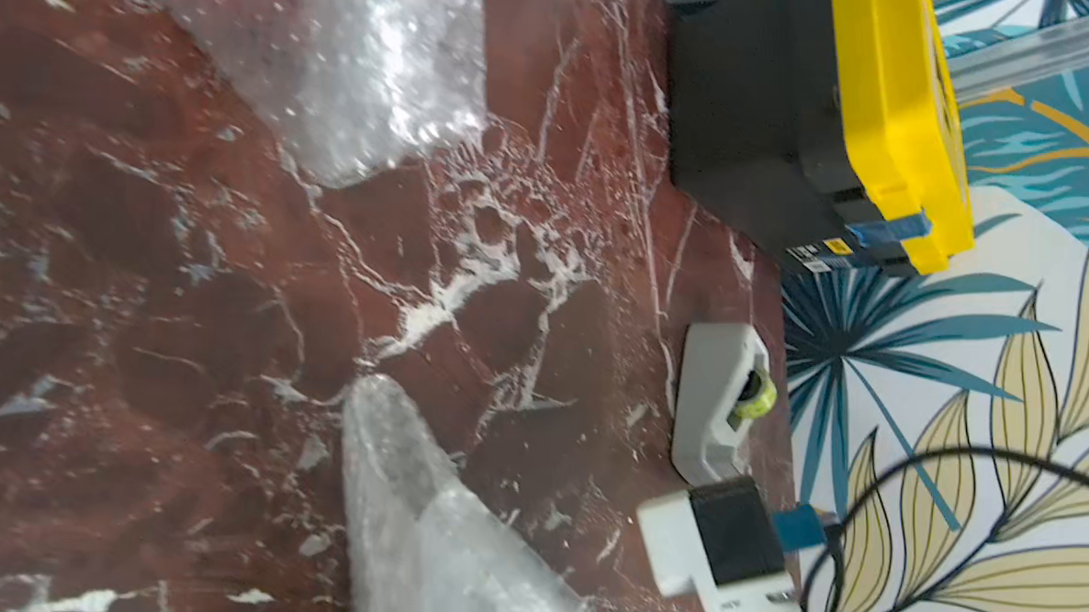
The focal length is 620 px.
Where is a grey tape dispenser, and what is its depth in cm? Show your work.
Pixel: (718, 400)
Opposite edges: (676, 399), (769, 410)
Apparent size = sqrt((769 - 676)**2 + (410 - 399)**2) = 94 px
Physical size ~ 7.0 cm
Depth = focal length * physical size / apparent size = 620 * 7.0 / 94 = 46.2 cm
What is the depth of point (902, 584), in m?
0.657
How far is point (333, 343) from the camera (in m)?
0.249
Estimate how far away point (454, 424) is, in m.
0.296
